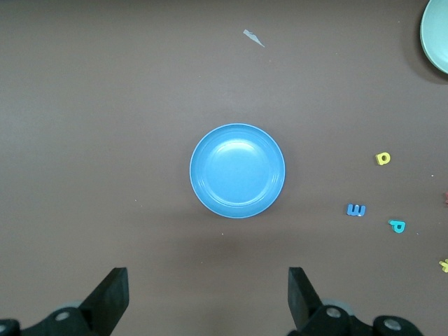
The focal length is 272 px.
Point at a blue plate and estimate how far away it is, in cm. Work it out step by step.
Pixel: (237, 171)
Edges: (189, 171), (285, 171)
Apparent span = 285 - 189 = 96 px
Physical span: about 19.9 cm
Distance = focal length * physical span / apparent span = 272 * 19.9 / 96 = 56.4 cm
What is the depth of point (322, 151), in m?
0.58
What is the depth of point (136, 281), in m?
0.62
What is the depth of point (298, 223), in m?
0.59
